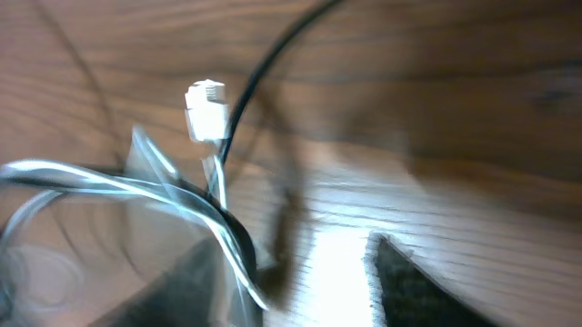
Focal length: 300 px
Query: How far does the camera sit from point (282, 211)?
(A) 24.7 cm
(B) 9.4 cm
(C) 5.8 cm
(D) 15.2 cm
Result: (D) 15.2 cm
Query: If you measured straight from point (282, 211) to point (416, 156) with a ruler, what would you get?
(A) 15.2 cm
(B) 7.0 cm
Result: (B) 7.0 cm
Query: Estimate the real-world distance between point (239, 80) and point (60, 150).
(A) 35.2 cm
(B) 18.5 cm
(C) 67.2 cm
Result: (B) 18.5 cm
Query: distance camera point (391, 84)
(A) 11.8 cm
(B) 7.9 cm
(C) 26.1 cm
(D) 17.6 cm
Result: (A) 11.8 cm
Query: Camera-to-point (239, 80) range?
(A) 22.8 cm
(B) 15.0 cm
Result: (B) 15.0 cm
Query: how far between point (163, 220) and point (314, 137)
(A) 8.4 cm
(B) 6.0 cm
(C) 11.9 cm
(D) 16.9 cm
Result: (C) 11.9 cm
